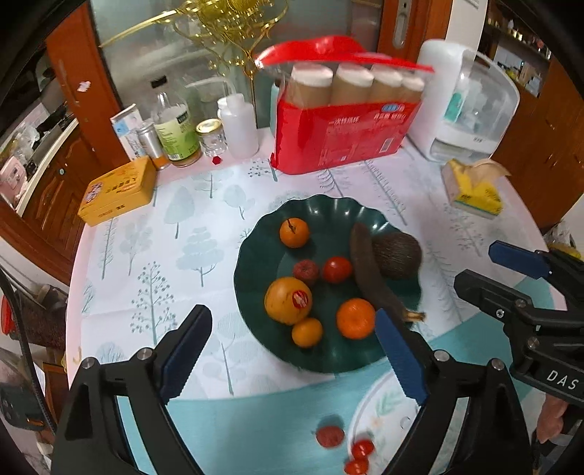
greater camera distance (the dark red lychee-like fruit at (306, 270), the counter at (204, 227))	The counter.
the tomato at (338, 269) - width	4cm.
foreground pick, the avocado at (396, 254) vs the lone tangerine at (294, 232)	The avocado.
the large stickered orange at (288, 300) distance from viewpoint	22cm.
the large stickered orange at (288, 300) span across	5cm.
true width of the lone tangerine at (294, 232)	4cm.
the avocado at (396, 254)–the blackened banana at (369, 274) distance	4cm.
